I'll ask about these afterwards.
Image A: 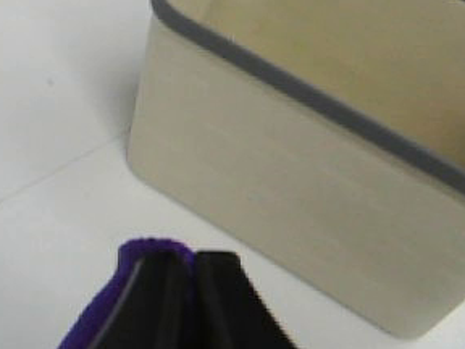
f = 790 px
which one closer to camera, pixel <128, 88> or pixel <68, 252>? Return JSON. {"value": "pixel <68, 252>"}
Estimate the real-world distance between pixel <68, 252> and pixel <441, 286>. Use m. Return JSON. {"value_m": 0.305}
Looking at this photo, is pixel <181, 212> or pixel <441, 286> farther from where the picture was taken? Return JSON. {"value": "pixel <181, 212>"}
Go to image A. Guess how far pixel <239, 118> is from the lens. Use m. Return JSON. {"value_m": 0.631}
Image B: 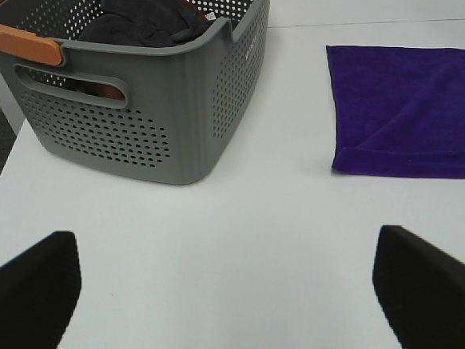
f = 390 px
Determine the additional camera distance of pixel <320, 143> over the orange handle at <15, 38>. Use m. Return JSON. {"value_m": 0.186}
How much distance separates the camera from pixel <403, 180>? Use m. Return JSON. {"value_m": 0.470}
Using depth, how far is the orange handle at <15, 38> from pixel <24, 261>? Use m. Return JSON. {"value_m": 0.294}
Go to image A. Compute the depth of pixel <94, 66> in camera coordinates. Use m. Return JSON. {"value_m": 0.835}
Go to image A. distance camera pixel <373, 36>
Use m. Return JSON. {"value_m": 0.807}
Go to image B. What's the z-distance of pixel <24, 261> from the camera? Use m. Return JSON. {"value_m": 0.097}
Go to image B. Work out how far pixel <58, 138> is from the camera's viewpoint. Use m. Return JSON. {"value_m": 0.442}
